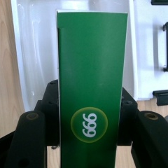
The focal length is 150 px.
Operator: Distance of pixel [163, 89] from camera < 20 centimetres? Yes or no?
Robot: No
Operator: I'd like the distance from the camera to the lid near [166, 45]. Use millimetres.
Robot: Roughly 339 millimetres
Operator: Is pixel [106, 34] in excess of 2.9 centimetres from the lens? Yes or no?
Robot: Yes
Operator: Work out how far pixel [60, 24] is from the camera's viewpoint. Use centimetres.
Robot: Roughly 6.2 centimetres
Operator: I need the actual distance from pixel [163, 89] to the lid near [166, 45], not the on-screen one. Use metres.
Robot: Roughly 0.103 metres
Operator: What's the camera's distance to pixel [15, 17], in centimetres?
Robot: Roughly 20.1 centimetres
